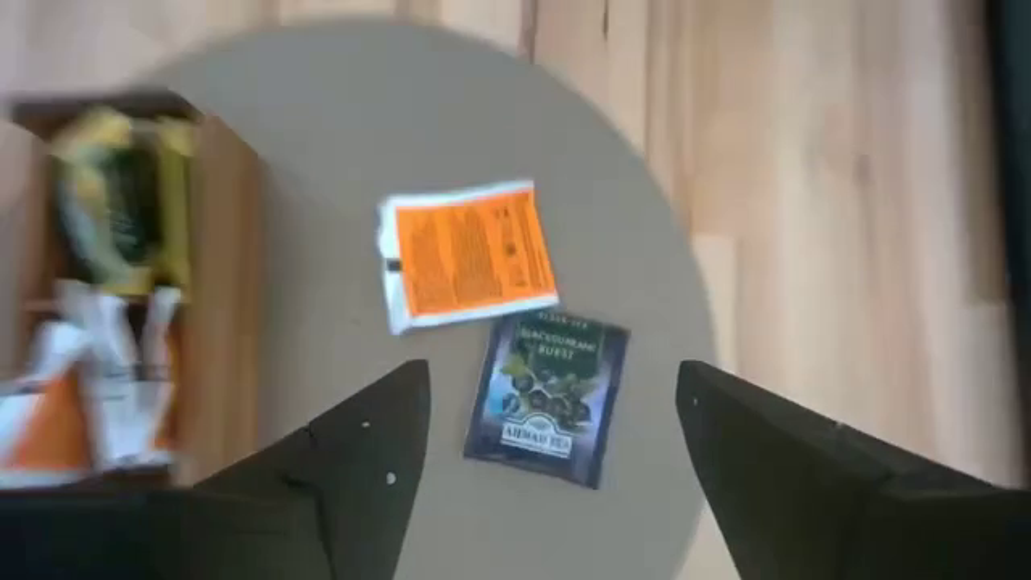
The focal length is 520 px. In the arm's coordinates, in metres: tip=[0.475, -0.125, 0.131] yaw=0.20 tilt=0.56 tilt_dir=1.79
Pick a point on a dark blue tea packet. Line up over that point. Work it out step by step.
Dark blue tea packet: pixel (553, 363)
Spot straight below the gripper: (537, 390)
Error right in the picture: about 0.008 m
Error up in the picture: about 0.013 m
Picture right, in the arm's axes = (cos(yaw), sin(yaw)) = (cos(0.20), sin(0.20)) = (0.980, 0.199)
Picture up, in the arm's axes = (-sin(yaw), cos(yaw)) = (-0.199, 0.980)
Move = error right * picture right + error up * picture up = 0.008 * (0.980, 0.199) + 0.013 * (-0.199, 0.980) = (0.005, 0.014) m
Goal = tip + move = (0.475, -0.125) + (0.005, 0.014) = (0.480, -0.111) m
Distance to move = sqrt(0.005^2 + 0.014^2) = 0.015 m
Already lined up (within 0.02 m)? 0.015 < 0.02, so yes
